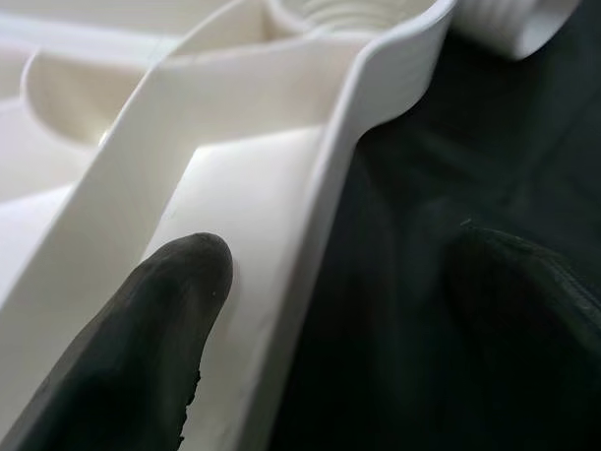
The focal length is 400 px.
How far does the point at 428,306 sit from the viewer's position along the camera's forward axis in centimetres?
10.2

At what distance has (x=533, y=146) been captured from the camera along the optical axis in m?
0.13

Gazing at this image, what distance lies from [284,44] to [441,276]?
0.08 m

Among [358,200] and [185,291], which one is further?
[358,200]

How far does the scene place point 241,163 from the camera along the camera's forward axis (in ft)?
0.45

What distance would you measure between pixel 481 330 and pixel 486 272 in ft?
0.04

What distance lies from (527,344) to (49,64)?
169mm

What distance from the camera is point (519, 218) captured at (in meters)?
0.12

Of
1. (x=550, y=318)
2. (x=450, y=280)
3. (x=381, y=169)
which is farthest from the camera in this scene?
(x=381, y=169)

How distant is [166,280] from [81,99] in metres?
0.11

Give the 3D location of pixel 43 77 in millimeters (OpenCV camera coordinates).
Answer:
(-91, -53, 143)

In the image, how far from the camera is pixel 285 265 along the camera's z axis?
84 millimetres

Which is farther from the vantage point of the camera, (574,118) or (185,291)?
(574,118)

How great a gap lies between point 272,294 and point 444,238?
2.20 inches

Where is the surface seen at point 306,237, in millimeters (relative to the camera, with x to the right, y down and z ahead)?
(1, 3, 86)

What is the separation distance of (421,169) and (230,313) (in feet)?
0.24

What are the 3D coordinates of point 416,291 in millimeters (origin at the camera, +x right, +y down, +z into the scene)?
(30, 17, 105)

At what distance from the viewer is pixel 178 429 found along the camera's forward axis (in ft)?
0.22

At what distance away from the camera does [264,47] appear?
0.412 ft

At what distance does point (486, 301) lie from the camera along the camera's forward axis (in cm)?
8.1

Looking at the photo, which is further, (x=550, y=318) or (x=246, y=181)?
(x=246, y=181)

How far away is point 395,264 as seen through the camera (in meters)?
0.11

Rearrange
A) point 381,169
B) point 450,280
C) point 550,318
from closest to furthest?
point 550,318 < point 450,280 < point 381,169
